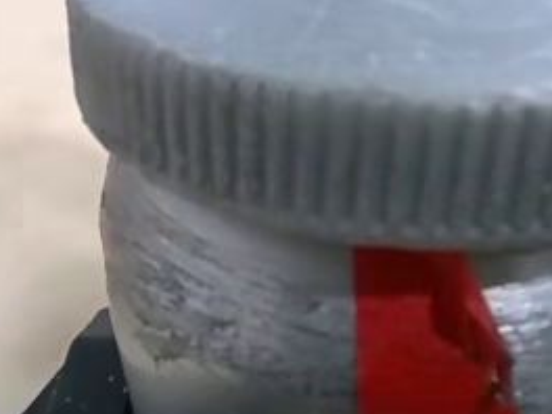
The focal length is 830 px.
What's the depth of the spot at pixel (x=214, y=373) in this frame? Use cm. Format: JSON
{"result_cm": 6}
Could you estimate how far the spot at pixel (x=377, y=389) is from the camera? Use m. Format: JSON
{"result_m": 0.05}
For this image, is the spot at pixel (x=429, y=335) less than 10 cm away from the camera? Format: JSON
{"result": true}
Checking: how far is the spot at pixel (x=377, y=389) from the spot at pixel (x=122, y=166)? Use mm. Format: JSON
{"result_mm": 24}
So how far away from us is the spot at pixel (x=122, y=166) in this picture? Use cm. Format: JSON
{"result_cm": 6}
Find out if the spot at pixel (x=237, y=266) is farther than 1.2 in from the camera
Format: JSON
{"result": true}
